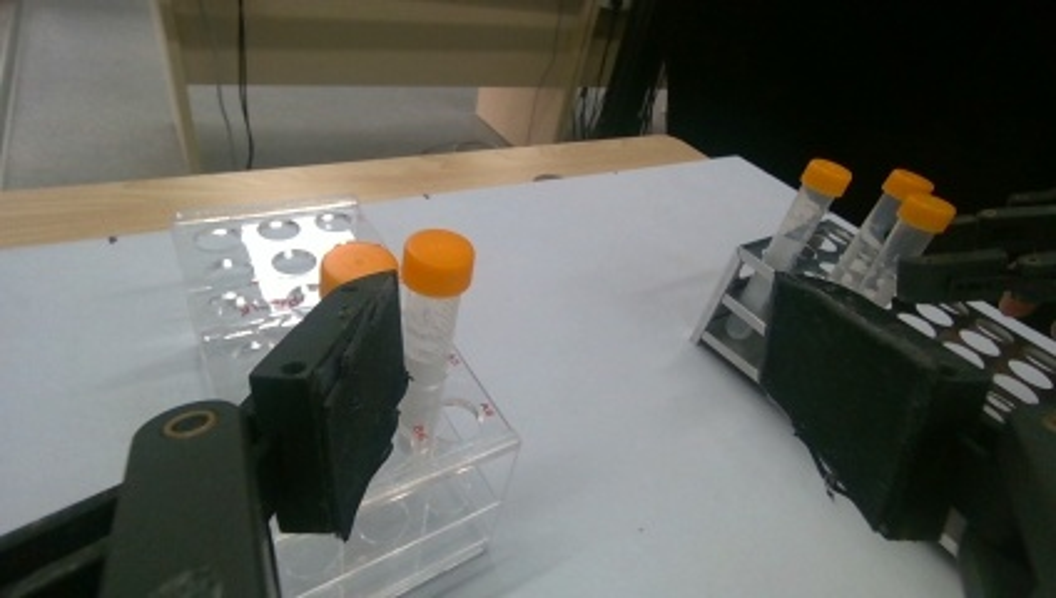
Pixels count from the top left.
Give me the width of the orange cap at x=437, y=250, please. Measure in inches. Leave out the unit.
0.8
